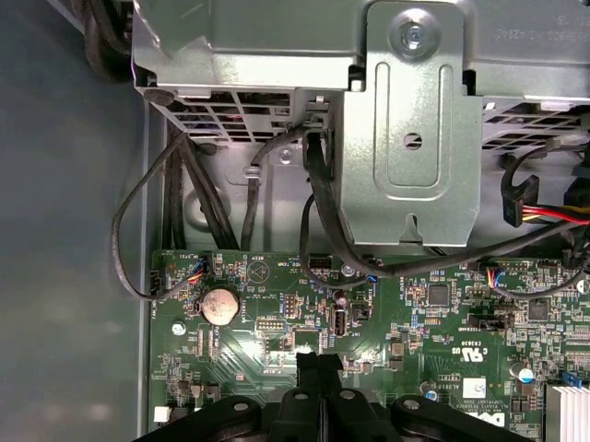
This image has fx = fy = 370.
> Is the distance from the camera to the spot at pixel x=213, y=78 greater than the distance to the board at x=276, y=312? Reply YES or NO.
NO.
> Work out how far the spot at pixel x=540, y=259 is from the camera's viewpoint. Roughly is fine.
I'd say 209 millimeters.
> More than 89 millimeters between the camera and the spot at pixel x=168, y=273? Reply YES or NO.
YES.
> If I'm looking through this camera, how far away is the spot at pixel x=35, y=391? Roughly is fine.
Its depth is about 116 millimeters.
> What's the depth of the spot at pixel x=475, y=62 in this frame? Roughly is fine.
Around 126 millimeters.
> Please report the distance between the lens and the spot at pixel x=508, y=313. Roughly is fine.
The camera is 206 millimeters from the spot at pixel x=508, y=313.
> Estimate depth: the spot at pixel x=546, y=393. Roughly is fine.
207 millimeters.
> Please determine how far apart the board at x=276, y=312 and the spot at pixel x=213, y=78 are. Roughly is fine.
Roughly 129 millimeters.
